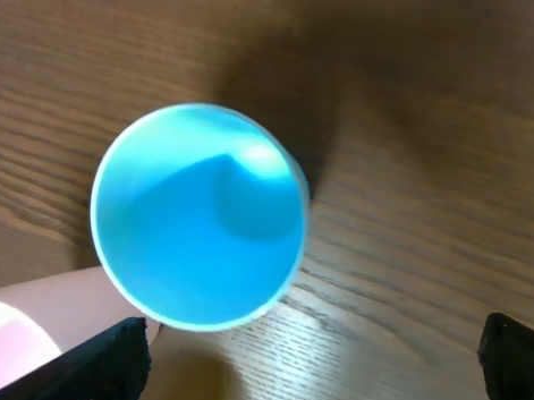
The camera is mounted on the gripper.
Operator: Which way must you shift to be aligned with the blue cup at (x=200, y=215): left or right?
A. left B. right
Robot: A
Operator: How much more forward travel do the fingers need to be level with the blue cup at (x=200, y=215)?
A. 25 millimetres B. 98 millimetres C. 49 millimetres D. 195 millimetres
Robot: B
